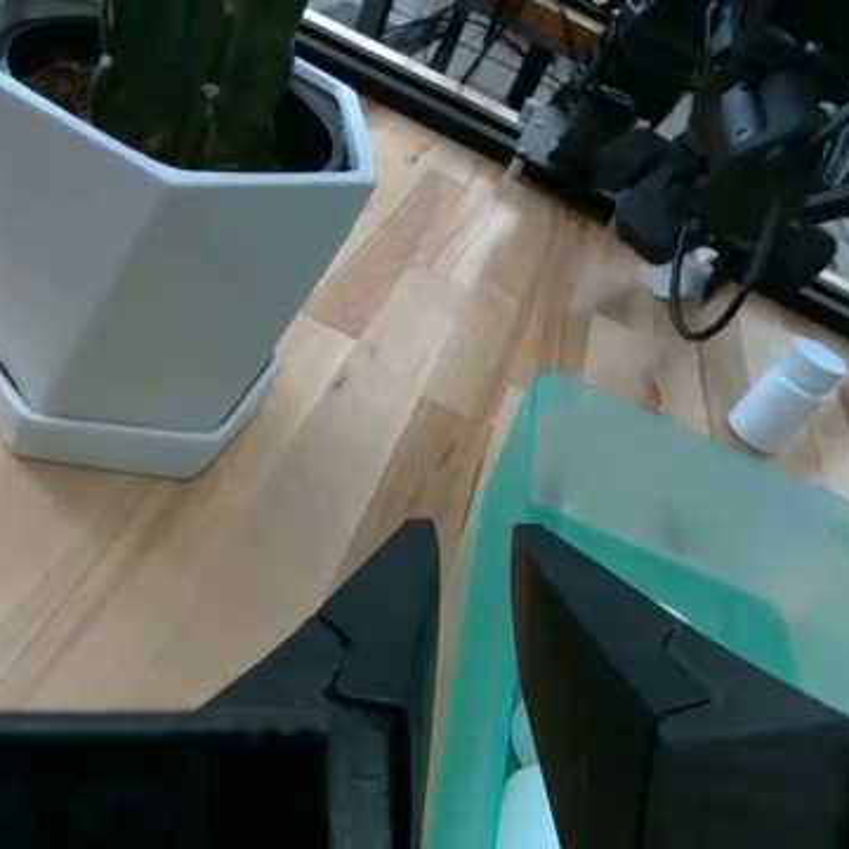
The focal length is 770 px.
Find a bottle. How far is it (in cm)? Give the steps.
Location: (788, 397)
Edge pixels: (767, 375), (810, 416)
Apparent size = √((810 - 767)² + (416 - 375)²) = 59 px
Physical size ≈ 3.6 cm
Distance = focal length · physical size / apparent size = 770 · 3.6 / 59 = 47.0 cm
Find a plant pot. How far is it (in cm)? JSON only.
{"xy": [142, 262], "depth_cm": 22.5}
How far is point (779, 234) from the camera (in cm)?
51.0
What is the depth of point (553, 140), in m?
0.72
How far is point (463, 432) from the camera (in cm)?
39.9
